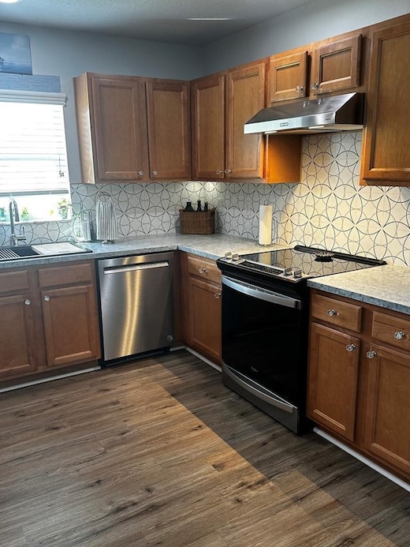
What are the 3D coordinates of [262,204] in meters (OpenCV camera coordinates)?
(0.47, -0.56, 3.86)

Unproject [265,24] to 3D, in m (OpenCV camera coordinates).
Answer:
(0.45, -1.85, 3.62)

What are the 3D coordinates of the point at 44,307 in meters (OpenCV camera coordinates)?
(-1.13, 0.24, 3.37)

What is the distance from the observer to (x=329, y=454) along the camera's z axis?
256 centimetres

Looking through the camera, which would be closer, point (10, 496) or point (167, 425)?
point (10, 496)

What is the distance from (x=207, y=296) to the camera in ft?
11.7

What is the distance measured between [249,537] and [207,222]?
9.14 ft

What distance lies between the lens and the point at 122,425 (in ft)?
9.50

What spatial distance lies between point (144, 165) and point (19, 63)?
1.16m

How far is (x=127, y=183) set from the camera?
4038 millimetres

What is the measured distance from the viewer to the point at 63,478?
2.40 m

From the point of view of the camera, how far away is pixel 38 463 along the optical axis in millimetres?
2529

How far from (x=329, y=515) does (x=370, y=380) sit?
0.65m

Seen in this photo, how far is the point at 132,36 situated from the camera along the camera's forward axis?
400cm

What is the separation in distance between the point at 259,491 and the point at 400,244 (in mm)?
1599

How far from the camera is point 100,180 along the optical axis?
12.4 feet

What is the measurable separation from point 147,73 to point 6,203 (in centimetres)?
163

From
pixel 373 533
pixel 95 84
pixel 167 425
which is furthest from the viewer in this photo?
pixel 95 84

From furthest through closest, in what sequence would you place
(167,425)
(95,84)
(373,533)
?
(95,84) > (167,425) > (373,533)

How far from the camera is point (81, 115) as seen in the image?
3805 mm

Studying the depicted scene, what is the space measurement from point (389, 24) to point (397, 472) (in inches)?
86.7

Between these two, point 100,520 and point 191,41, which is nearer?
point 100,520
